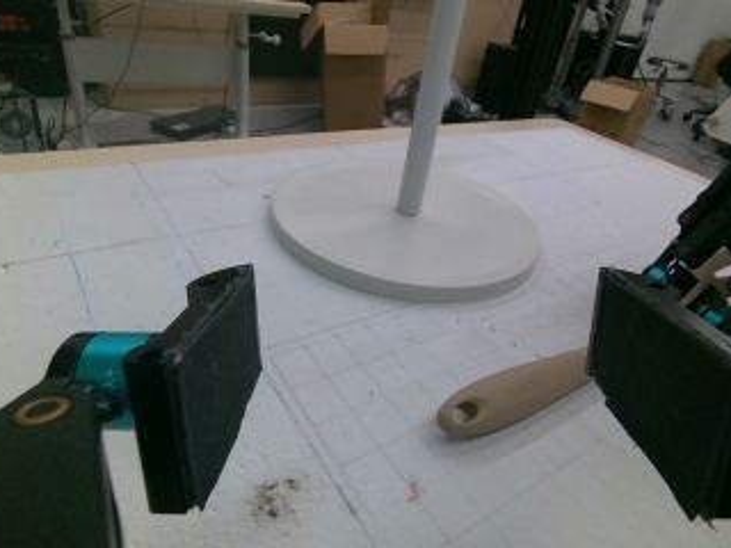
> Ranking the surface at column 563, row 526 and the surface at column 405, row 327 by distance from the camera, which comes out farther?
For the surface at column 563, row 526 versus the surface at column 405, row 327, the deeper object is the surface at column 405, row 327.
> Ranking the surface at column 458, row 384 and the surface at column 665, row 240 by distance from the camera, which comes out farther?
For the surface at column 458, row 384 versus the surface at column 665, row 240, the deeper object is the surface at column 665, row 240.
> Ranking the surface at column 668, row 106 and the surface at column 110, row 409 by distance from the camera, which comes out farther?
For the surface at column 668, row 106 versus the surface at column 110, row 409, the deeper object is the surface at column 668, row 106.
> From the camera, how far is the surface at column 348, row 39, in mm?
The distance between the lens and the surface at column 348, row 39 is 2137 mm.
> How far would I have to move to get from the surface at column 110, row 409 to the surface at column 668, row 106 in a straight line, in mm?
The surface at column 668, row 106 lies at a distance from the surface at column 110, row 409 of about 4482 mm.
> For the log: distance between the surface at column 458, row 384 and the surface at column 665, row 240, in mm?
distance from the surface at column 458, row 384 to the surface at column 665, row 240 is roughly 301 mm
